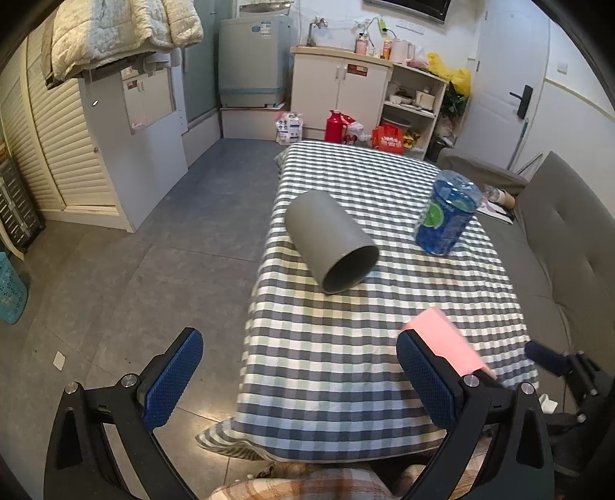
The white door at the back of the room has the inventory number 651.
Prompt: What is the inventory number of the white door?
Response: It is 651.

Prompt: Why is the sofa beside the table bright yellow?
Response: The sofa beside the table is grey, not bright yellow.

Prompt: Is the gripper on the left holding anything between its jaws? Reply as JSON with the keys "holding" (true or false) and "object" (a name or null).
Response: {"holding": false, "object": null}

Prompt: Length of the straight line joining the grey cup at (x=331, y=242) and the blue plastic bottle at (x=448, y=214) (cm)? Tell me briefly.
Response: Looks like 16.7 cm.

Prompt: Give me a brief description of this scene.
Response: A long table with a checked cloth stands in a home interior, with a few items on top and a sofa along its right side. Cabinets, shelves and a white door are at the back of the room, and a quilted cover hangs at the upper left. Dark gripper jaws with blue pads show along the bottom.

Prompt: Based on this photo, what's the distance between the grey-and-white checked cloth at (x=346, y=346) and the spot at (x=392, y=318) (cm)? Tell me briefly.
Response: Estimated: 6.3 cm.

